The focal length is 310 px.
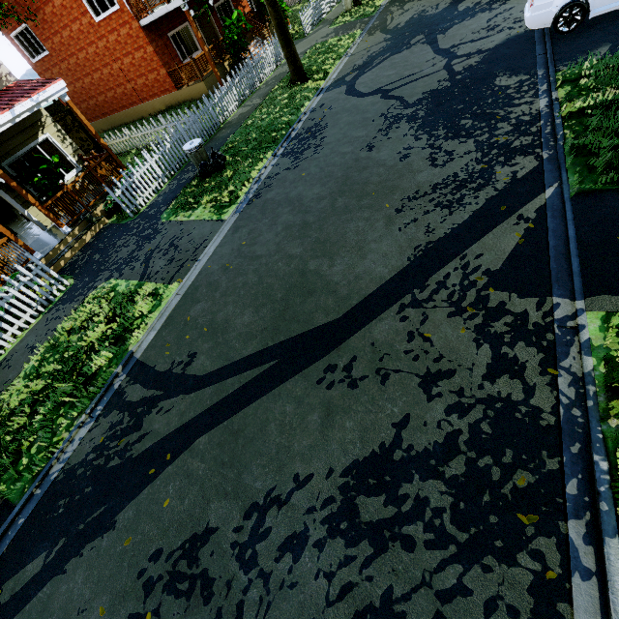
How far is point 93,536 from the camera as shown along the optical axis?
4113mm

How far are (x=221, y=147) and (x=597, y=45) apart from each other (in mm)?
10852

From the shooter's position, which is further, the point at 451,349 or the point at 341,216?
the point at 341,216

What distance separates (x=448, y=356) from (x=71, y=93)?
27634 millimetres

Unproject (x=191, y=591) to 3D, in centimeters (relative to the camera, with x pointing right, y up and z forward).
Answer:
(-128, -304, 334)

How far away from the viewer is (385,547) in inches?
119

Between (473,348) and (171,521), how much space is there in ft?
14.3

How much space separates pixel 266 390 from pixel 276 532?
173cm

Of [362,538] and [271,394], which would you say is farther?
[271,394]

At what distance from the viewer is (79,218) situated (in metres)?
10.6

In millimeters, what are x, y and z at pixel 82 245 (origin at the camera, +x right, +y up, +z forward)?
(-7374, 2091, 10062)

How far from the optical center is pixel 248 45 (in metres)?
17.5

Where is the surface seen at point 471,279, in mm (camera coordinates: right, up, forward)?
(2370, 446, 4527)

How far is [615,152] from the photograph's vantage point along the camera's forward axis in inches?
190

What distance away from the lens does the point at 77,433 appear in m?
5.38

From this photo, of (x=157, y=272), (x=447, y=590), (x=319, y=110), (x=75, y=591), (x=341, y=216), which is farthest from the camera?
(x=319, y=110)

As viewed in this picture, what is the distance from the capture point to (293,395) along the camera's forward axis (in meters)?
4.36

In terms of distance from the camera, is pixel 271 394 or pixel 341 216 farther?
pixel 341 216

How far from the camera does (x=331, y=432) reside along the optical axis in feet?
12.7

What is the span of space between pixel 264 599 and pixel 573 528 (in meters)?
2.94

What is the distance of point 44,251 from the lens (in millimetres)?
9742

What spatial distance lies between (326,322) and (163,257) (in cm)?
529

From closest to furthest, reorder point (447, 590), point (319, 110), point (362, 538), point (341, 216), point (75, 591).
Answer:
point (447, 590)
point (362, 538)
point (75, 591)
point (341, 216)
point (319, 110)
